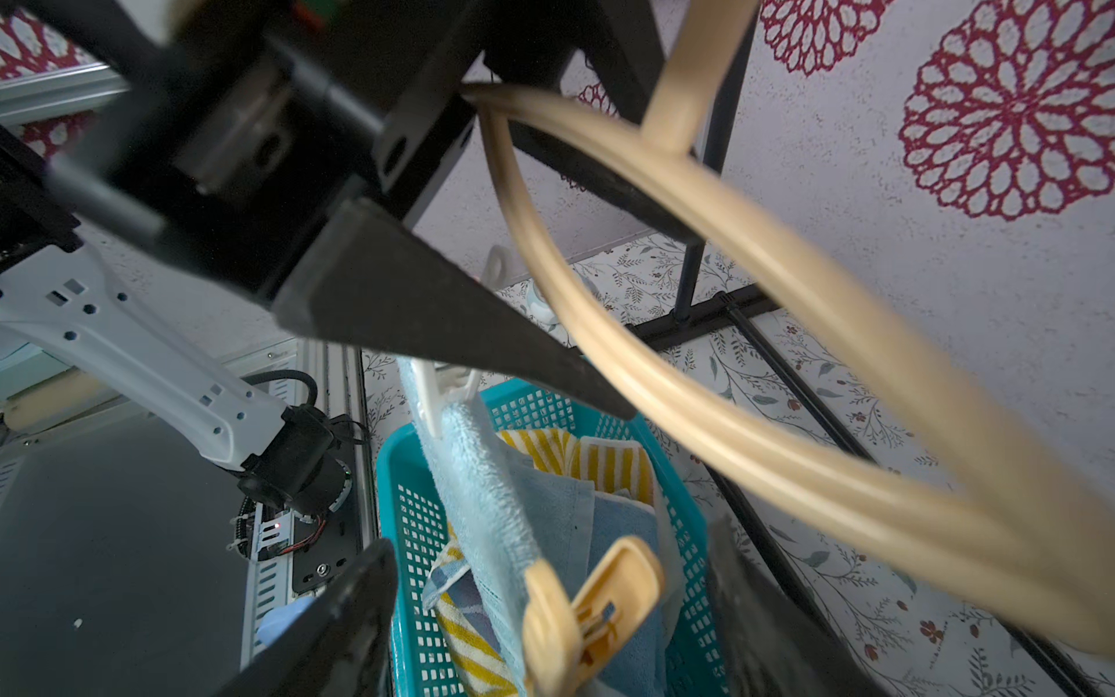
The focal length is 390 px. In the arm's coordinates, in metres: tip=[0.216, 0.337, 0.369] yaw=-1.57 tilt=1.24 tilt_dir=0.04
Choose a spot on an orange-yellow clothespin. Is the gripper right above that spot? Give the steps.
Orange-yellow clothespin: pixel (594, 610)
Where the gripper would land: (555, 563)
Offset right in the image ≈ 0.008 m
Offset up in the image ≈ -0.008 m
Image right, in the arm's axes = (cos(yaw), sin(yaw)) = (cos(-1.57), sin(-1.57)) = (0.001, -1.000)
Image up, in the arm's axes = (-sin(yaw), cos(yaw)) = (1.000, 0.001)
Move = offset right · image right + offset up · image up = 0.008 · (0.001, -1.000) + (-0.008) · (1.000, 0.001) = (-0.008, -0.008) m
New position = tip + move = (0.216, 0.337) + (-0.008, -0.008) = (0.208, 0.329) m
Length of the move = √((-0.008)² + (-0.008)²) = 0.011 m
Lined up (within 0.02 m)? 0.011 < 0.02, so yes
